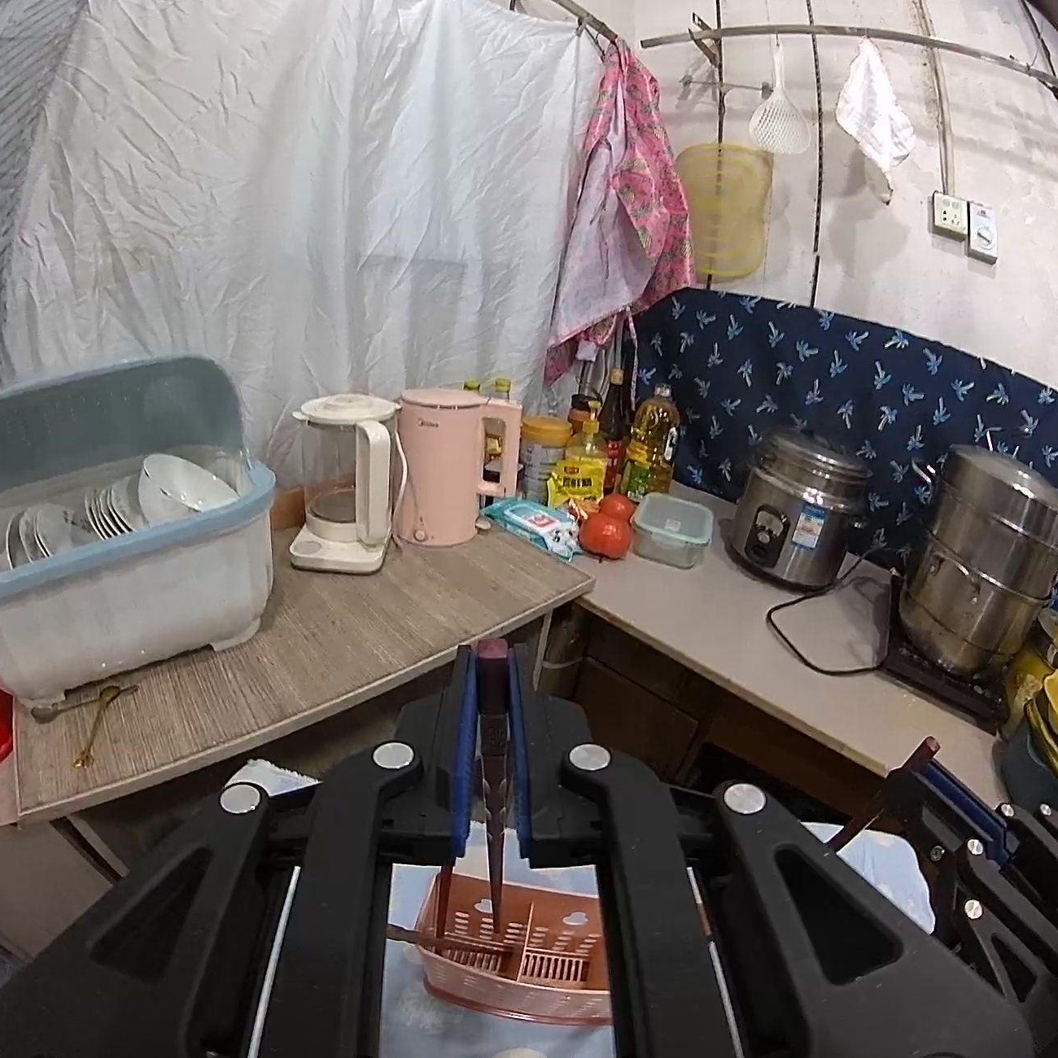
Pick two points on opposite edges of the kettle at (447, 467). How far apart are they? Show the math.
Real size: about 17.3 cm
Edges: (408, 467), (518, 467)
Size in the image = 518 - 408 = 110 px
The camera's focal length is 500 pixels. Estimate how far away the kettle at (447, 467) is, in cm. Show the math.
Depth = focal length * real size / size in the image = 500 * 17.3 / 110 = 78.6 cm
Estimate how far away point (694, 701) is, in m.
0.79
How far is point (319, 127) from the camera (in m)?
0.52
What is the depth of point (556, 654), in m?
0.95
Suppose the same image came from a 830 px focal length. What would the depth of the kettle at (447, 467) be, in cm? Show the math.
Depth = focal length * real size / size in the image = 830 * 17.3 / 110 = 130.5 cm
